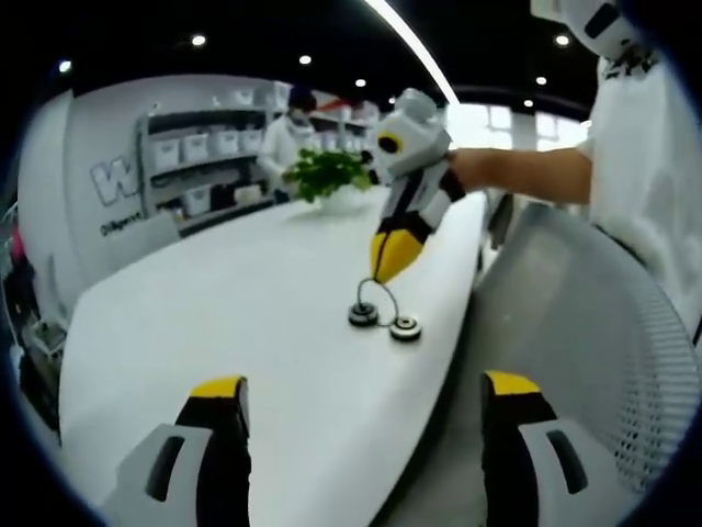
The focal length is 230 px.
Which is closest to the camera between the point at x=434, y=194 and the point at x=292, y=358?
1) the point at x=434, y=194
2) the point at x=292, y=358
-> 1
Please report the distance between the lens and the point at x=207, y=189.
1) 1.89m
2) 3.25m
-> 1
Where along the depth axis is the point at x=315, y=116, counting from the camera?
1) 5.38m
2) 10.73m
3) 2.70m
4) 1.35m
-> 3
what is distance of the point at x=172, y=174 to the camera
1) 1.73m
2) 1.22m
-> 1
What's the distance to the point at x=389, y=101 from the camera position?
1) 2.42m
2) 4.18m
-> 2
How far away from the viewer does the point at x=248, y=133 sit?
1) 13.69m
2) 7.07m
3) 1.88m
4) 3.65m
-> 3
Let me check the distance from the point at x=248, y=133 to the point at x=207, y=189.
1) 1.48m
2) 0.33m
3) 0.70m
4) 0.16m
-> 3
